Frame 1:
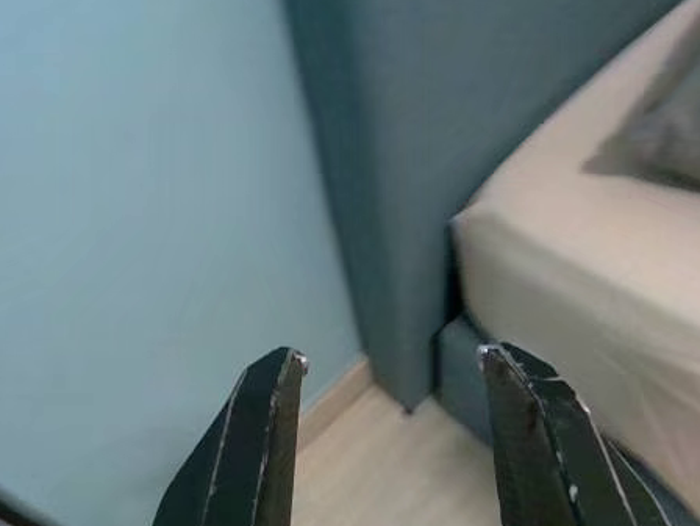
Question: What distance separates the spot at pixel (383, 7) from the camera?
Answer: 432 millimeters

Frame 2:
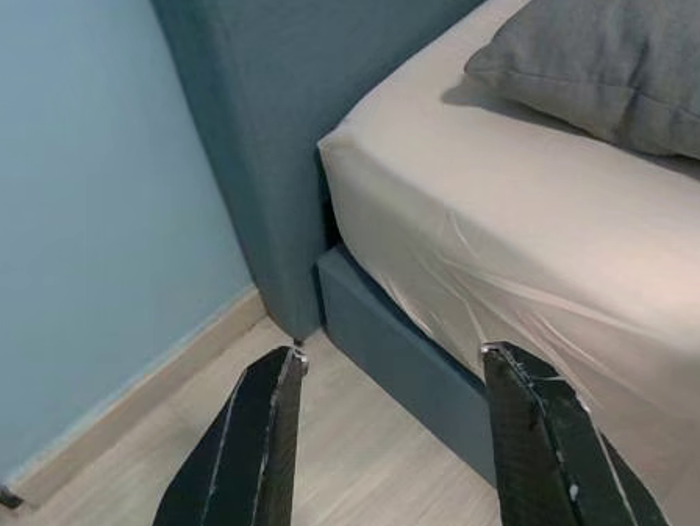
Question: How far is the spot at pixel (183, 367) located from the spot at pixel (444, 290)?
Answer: 470 millimeters

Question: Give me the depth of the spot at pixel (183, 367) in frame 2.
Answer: 903 millimeters

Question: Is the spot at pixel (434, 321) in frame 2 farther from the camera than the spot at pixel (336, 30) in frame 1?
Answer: Yes

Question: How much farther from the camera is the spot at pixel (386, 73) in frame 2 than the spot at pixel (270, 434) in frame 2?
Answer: 597 millimeters

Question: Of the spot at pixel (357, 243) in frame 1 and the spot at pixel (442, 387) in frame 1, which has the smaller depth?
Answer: The spot at pixel (357, 243) in frame 1

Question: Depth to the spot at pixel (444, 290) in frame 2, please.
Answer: 588 millimeters

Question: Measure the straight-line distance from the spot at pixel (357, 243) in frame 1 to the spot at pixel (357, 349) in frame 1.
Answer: 246 millimeters

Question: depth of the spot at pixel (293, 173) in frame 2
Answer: 664 millimeters

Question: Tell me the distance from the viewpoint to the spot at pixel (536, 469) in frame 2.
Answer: 79 millimeters

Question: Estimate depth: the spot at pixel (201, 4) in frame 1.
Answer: 455 millimeters

